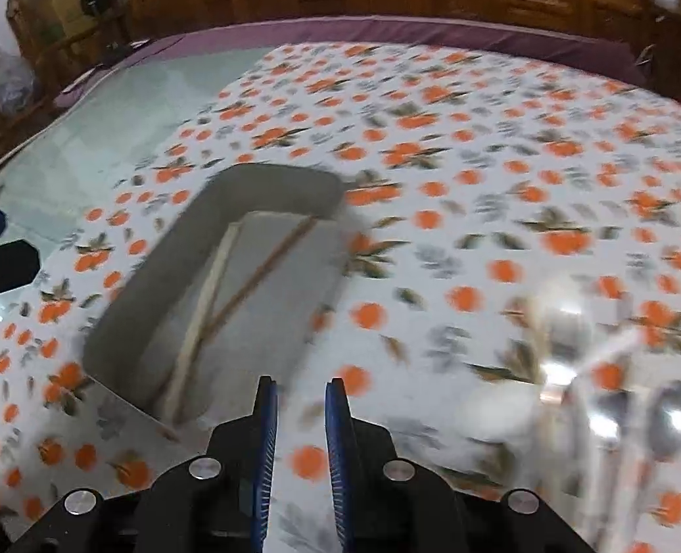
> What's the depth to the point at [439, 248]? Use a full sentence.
The point at [439, 248] has a depth from the camera of 0.30 m.
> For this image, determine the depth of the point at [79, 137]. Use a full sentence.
In camera coordinates, the point at [79, 137] has a depth of 0.62 m.
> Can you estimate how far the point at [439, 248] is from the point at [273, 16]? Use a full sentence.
Taking depth into account, the point at [273, 16] and the point at [439, 248] are 1.38 m apart.
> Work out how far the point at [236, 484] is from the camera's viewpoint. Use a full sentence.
The point at [236, 484] lies at roughly 0.07 m from the camera.
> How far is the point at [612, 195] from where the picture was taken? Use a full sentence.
The picture puts the point at [612, 195] at a depth of 0.32 m.
